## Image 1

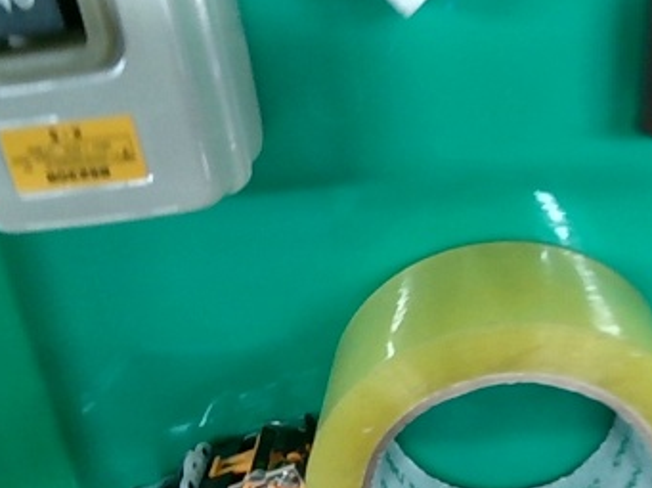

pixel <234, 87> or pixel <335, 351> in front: pixel <234, 87>
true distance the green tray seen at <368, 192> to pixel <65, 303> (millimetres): 103
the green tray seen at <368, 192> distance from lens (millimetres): 212
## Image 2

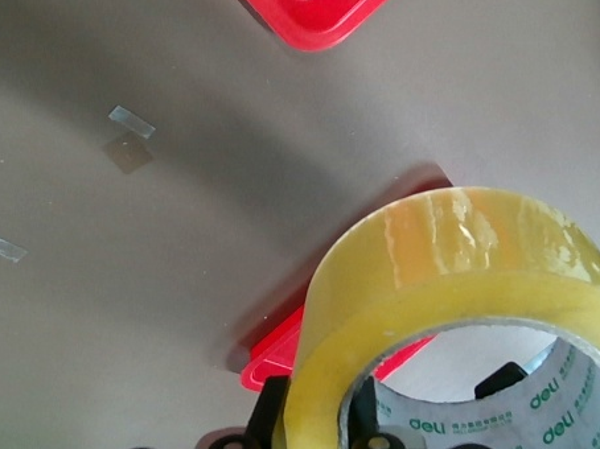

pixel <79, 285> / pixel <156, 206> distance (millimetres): 96
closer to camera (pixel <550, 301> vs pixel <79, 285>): pixel <550, 301>
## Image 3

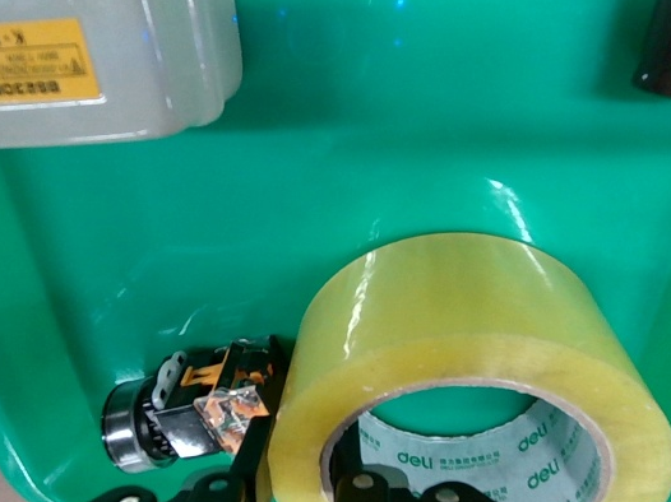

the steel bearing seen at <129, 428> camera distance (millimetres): 172
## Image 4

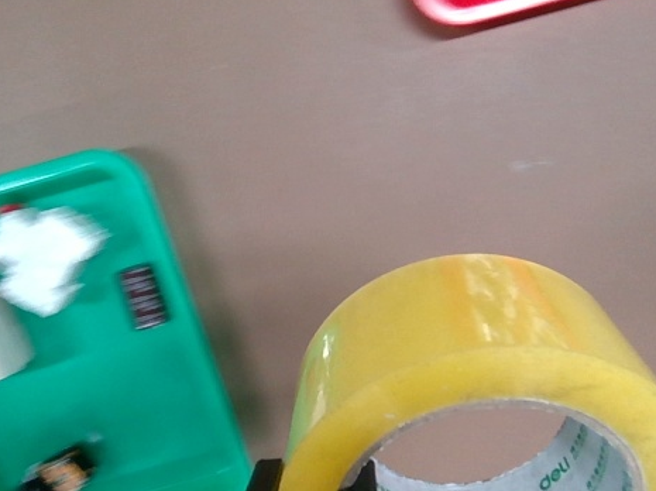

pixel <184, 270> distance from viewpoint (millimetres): 475
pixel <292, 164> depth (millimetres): 462
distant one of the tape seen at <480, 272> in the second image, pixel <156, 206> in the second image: pixel <156, 206> in the second image
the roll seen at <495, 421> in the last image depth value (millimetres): 507
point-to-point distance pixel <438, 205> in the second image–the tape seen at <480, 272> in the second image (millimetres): 30
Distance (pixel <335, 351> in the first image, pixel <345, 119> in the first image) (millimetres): 74
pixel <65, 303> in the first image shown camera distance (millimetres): 241
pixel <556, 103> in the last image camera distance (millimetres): 458
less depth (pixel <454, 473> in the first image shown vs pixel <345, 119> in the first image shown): pixel <345, 119> in the first image shown
